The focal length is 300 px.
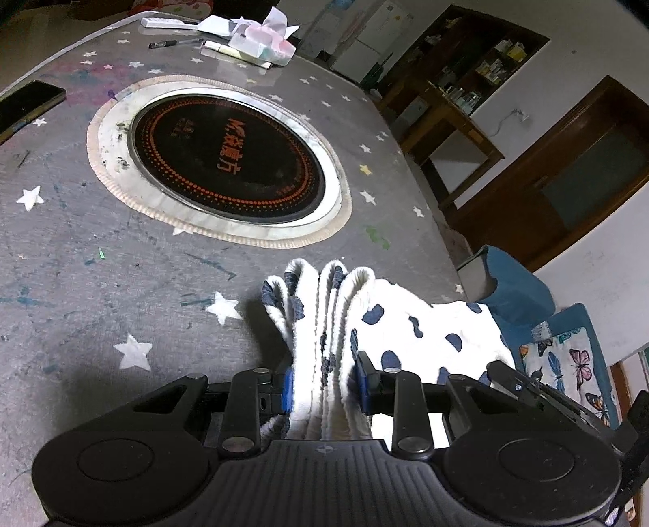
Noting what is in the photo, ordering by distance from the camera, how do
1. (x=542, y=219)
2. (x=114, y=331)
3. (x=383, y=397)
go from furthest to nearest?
(x=542, y=219)
(x=114, y=331)
(x=383, y=397)

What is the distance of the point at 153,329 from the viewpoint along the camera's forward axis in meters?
0.158

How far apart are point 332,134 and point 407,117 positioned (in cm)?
367.4

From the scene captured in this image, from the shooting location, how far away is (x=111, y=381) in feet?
0.419

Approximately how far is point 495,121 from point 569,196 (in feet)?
3.275

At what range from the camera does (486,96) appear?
7.094 feet

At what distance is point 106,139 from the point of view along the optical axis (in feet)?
0.654

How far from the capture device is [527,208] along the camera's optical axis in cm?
192.8

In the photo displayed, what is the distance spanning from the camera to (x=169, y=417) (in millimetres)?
67

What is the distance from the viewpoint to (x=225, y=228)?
23.1 centimetres

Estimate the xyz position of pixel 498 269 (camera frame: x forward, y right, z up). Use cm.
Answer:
(106.4, 68.4, 6.3)

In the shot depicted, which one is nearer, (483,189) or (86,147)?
(86,147)

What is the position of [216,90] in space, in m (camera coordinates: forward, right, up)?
(0.343, -0.156, 0.278)

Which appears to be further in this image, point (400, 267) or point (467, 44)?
point (467, 44)

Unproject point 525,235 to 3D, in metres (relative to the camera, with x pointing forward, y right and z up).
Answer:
(1.896, 1.503, 0.373)

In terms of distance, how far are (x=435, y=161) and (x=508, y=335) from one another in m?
2.126

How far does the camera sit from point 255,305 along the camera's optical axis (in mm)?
210

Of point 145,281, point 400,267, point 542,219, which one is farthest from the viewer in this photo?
point 542,219

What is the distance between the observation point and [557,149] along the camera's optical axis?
5.334 feet

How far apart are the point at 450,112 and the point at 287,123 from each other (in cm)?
187.7

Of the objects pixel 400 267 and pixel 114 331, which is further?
pixel 400 267

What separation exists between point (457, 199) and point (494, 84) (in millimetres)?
1385

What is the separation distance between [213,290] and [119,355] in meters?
0.079
